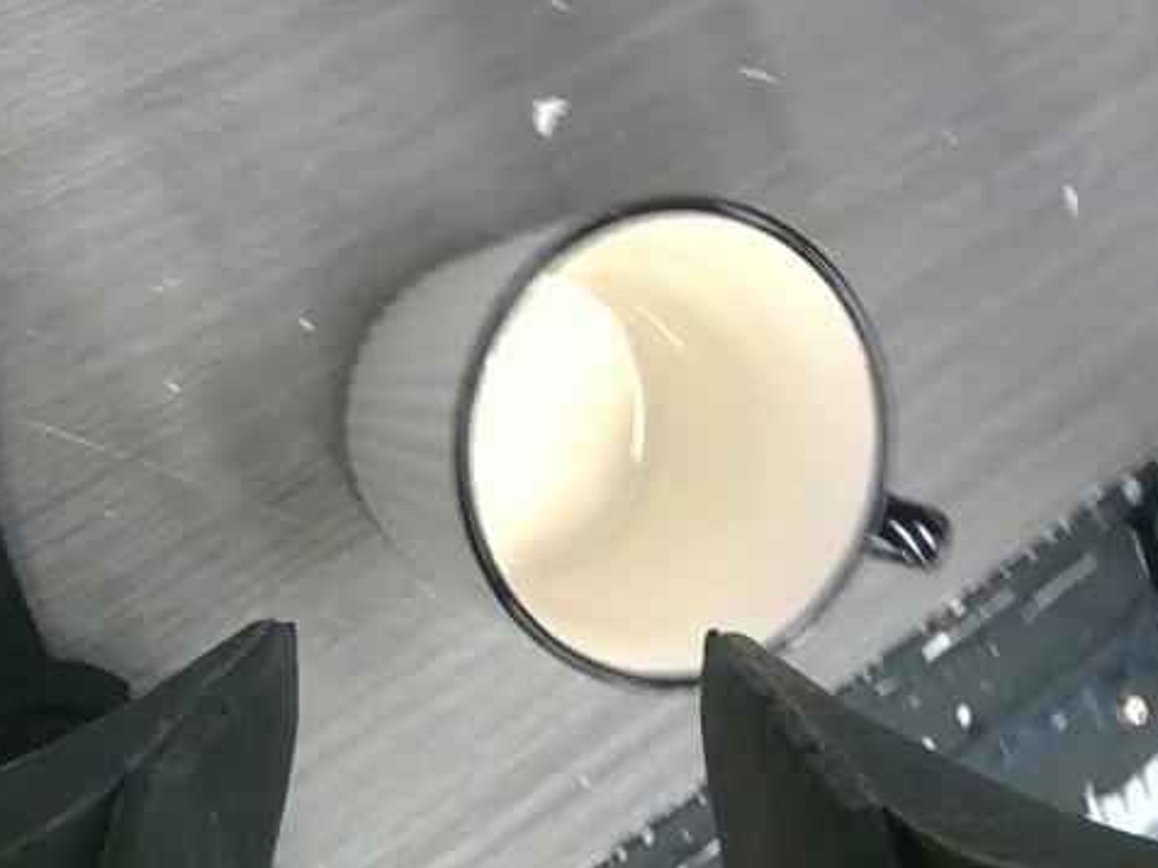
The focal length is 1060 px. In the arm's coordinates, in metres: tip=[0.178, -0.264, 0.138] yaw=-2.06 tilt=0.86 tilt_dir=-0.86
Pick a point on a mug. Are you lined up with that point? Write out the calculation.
Mug: at (616, 380)
Going straight down, the gripper lands at: (311, 558)
Gap right in the image ≈ 0.077 m
Gap up in the image ≈ 0.044 m
Image right, in the arm's axes = (cos(yaw), sin(yaw)) = (cos(-2.06), sin(-2.06)) = (-0.470, -0.883)
Image up, in the arm's axes = (-sin(yaw), cos(yaw)) = (0.883, -0.470)
Move = gap right * image right + gap up * image up = 0.077 * (-0.470, -0.883) + 0.044 * (0.883, -0.470) = (0.003, -0.089) m
Target = tip + move = (0.178, -0.264) + (0.003, -0.089) = (0.181, -0.353) m
Length of the move = sqrt(0.003^2 + (-0.089)^2) = 0.089 m
Lined up (within 0.02 m)? 0.089 >= 0.02, so no
